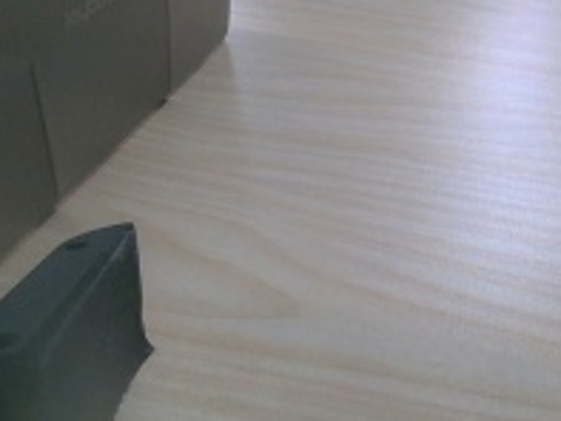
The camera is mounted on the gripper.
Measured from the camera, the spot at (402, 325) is 16.1 centimetres away.
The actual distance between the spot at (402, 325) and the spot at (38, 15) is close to 12.2 centimetres.
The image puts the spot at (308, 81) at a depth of 26.5 centimetres.
